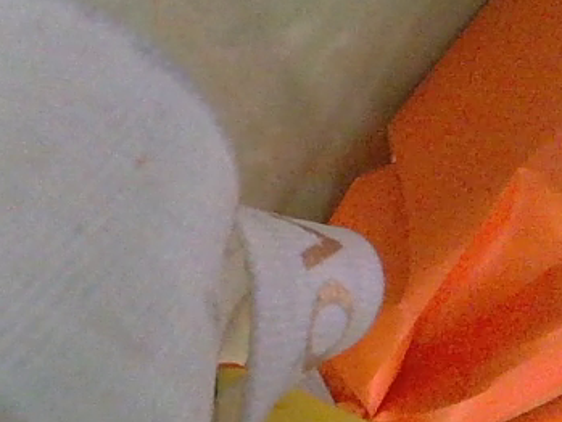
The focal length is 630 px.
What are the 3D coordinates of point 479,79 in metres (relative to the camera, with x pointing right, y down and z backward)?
(0.043, -0.029, -0.143)

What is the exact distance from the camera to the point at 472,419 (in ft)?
0.472

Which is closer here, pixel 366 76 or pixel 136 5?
pixel 136 5

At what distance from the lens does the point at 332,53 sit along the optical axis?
0.132 metres

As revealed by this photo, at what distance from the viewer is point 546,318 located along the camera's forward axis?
13.2 centimetres

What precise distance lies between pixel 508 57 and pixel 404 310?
0.059 metres

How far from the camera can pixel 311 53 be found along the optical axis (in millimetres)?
128

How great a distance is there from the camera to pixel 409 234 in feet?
0.458

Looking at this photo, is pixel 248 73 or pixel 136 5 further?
pixel 248 73

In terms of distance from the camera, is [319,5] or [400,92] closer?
[319,5]

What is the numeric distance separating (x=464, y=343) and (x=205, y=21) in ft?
0.284

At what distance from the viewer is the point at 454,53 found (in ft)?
0.502

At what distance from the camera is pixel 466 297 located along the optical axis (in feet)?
0.449

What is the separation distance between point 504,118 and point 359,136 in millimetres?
36

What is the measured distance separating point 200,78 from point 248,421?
0.207 ft

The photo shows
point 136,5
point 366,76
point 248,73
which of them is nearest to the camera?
point 136,5

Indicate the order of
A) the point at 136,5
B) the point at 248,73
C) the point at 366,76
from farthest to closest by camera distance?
1. the point at 366,76
2. the point at 248,73
3. the point at 136,5

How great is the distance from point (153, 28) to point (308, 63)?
0.039m

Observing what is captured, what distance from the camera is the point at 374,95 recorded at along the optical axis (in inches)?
5.96

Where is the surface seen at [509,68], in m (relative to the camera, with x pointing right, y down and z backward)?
(0.048, -0.030, -0.139)

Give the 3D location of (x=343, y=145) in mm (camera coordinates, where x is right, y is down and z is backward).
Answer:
(15, -16, -157)

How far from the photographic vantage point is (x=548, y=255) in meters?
0.132

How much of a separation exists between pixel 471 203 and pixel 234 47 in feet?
0.186
